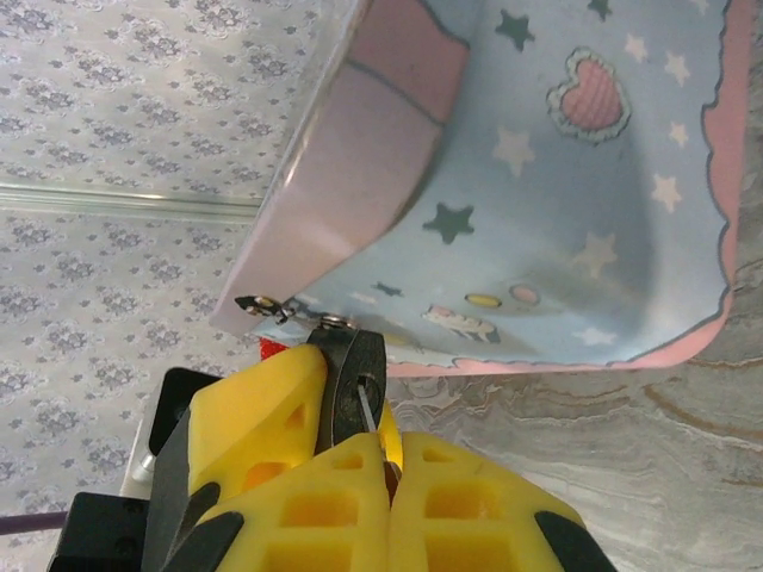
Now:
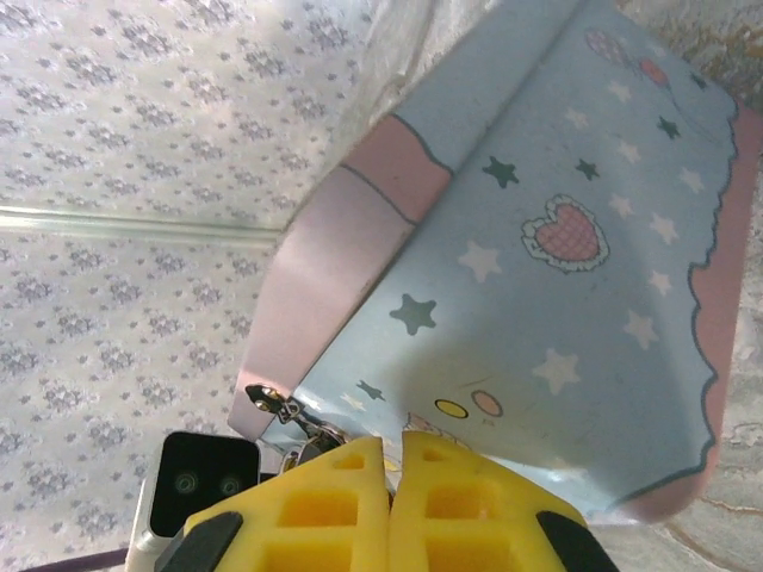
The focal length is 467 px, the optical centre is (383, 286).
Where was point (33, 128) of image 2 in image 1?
out of view
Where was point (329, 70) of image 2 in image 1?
[288, 23]
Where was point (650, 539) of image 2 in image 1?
[640, 426]
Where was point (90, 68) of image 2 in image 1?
[20, 11]
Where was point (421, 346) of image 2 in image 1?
moved
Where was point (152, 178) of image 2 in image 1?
[101, 145]
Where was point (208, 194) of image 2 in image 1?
[164, 165]
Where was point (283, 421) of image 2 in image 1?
moved
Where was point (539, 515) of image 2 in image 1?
on the gripper
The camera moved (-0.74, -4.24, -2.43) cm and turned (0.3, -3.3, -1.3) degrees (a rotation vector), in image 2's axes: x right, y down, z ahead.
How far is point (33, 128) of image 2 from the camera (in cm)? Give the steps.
Match in image 1: out of view, so can't triangulate
Depth by eye ≈ 61.2 cm
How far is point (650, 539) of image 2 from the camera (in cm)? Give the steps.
Match in image 1: (640, 426)
Lens distortion: small
Without the rotation = (640, 426) rotated by (-0.3, 3.3, 1.3) degrees = (673, 440)
Parallax in y = 440 − 539 = -99 px
Pixels from centre = 440 − 286 = 154 px
Depth = (focal length × move down − pixels from centre × move ahead) / parallax = (467 × (-4.24) − 154 × (-2.43)) / (-99) = (-1980.08 − (-374.22)) / (-99) = -1605.86 / (-99) = 16.2 cm
